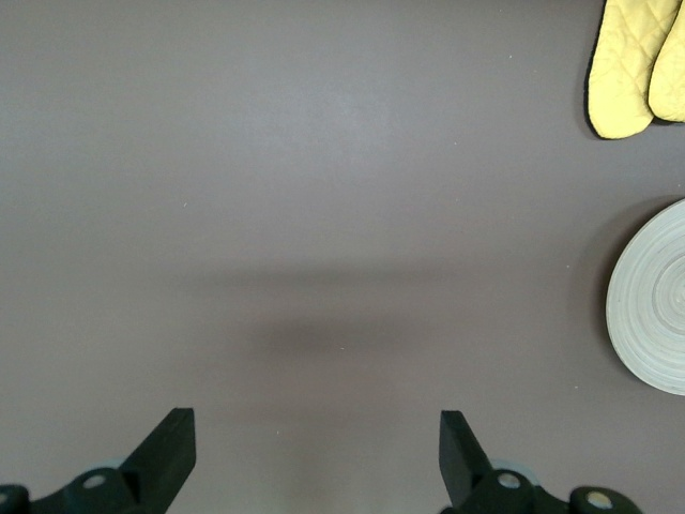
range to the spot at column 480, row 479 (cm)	11.2
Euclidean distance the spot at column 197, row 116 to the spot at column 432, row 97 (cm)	30.8
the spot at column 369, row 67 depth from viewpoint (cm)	53.3
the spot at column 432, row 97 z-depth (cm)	54.2
